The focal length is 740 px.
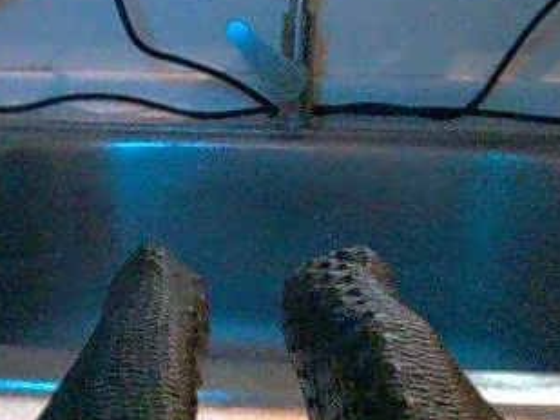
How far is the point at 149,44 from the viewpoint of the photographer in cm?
59.2

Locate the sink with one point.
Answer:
(164, 236)

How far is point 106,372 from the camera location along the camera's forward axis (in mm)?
70

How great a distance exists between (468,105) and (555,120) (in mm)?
70

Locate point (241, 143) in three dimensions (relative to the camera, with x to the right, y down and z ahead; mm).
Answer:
(-29, -49, 533)

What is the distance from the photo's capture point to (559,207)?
51.2 cm

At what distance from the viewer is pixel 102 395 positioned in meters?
0.067

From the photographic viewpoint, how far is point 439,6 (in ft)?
1.947

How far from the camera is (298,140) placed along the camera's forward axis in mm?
538

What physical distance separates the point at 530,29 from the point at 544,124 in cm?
7.9

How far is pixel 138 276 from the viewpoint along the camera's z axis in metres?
0.089

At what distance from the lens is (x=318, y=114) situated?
59.3 centimetres

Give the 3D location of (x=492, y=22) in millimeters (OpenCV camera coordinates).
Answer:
(166, -149, 599)

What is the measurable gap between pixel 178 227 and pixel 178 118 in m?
0.108
